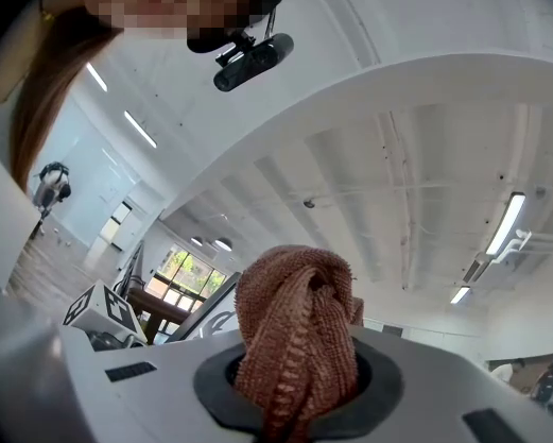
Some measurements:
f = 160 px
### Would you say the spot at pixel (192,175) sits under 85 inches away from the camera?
no

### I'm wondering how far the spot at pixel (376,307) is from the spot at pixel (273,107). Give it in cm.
roughly 698.5 centimetres

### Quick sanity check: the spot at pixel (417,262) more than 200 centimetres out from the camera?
yes

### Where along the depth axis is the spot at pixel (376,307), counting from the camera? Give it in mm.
roughly 4922 millimetres

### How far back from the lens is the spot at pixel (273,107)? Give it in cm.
roughly 248.2 centimetres

